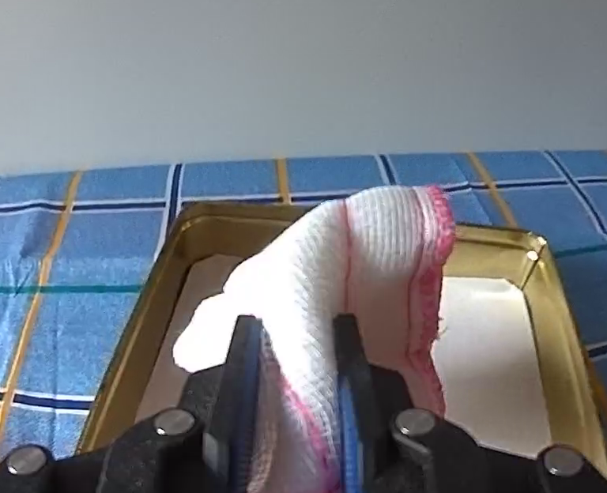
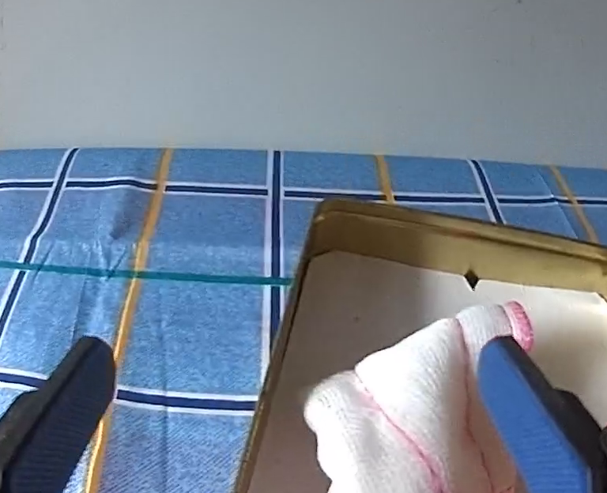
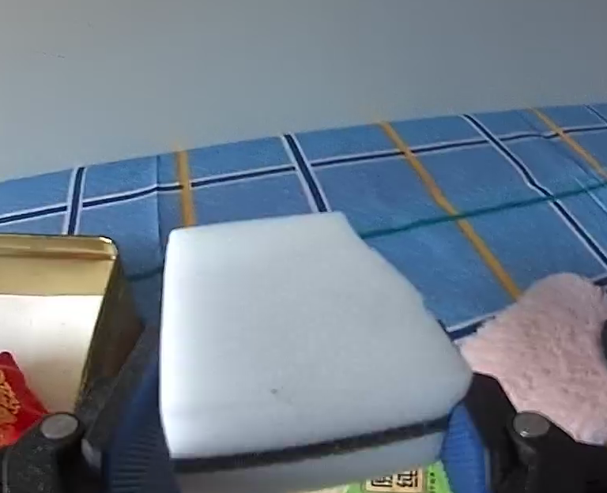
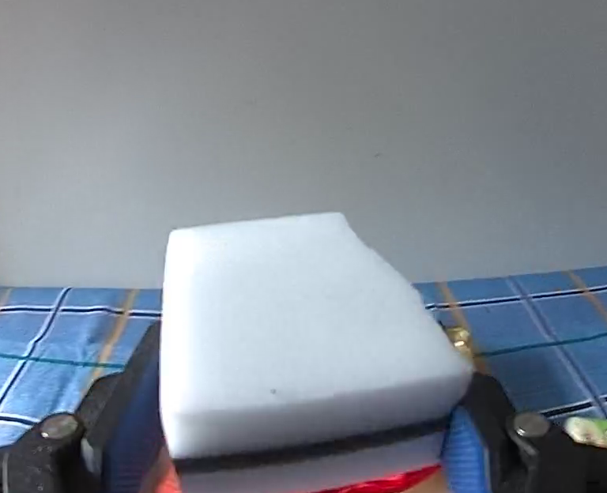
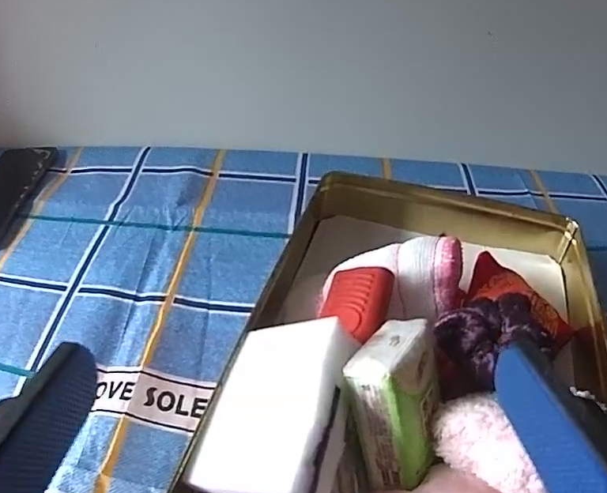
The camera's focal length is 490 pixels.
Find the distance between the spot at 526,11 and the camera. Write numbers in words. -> Fifteen inches
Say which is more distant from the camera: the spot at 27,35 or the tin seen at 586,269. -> The spot at 27,35
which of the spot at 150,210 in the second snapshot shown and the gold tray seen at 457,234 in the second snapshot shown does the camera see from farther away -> The spot at 150,210 in the second snapshot shown
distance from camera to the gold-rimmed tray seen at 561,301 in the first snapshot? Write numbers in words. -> Eight inches
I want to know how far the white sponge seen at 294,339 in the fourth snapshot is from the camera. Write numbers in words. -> Four inches
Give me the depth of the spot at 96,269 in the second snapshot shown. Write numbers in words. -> Eleven inches
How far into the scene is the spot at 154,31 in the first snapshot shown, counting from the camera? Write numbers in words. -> Twelve inches
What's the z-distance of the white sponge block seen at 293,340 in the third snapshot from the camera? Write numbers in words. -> Four inches
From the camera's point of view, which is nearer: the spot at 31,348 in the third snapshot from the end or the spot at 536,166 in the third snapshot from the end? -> The spot at 31,348 in the third snapshot from the end
